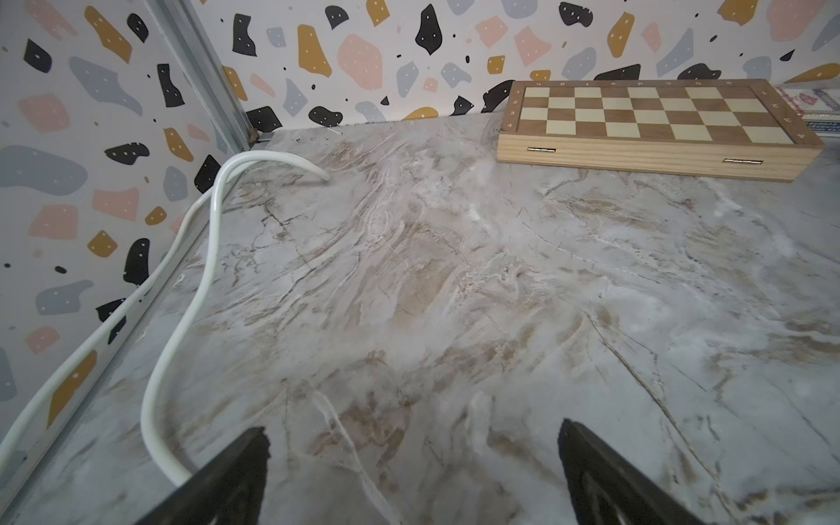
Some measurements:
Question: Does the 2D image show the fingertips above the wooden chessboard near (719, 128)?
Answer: No

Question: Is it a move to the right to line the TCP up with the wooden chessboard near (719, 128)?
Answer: Yes

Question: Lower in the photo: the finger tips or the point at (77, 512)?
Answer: The point at (77, 512)

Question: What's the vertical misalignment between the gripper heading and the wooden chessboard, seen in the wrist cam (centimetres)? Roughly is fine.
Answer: Up: 8 centimeters

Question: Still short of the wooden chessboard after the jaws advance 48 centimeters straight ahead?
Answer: No

